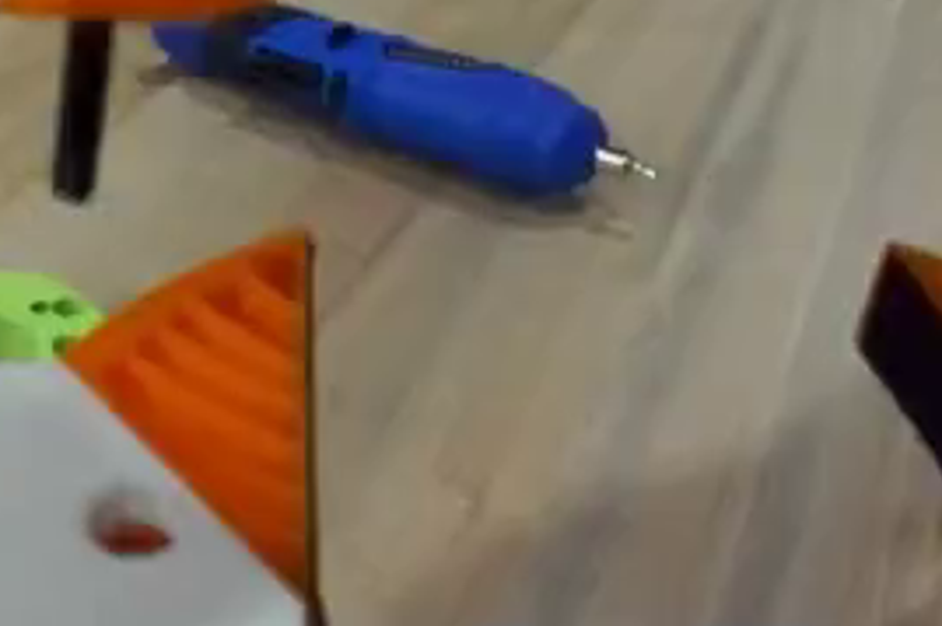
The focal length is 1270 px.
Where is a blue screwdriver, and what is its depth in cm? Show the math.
Pixel: (471, 117)
Edge pixels: (388, 144), (424, 46)
Size in the image = sqrt((424 - 388)^2 + (144 - 46)^2) = 104 px
Actual size ≈ 4.3 cm
Depth = focal length * actual size / size in the image = 1270 * 4.3 / 104 = 52.5 cm
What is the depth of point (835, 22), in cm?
66.5
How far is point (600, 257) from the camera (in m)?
0.482
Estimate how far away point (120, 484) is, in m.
0.141
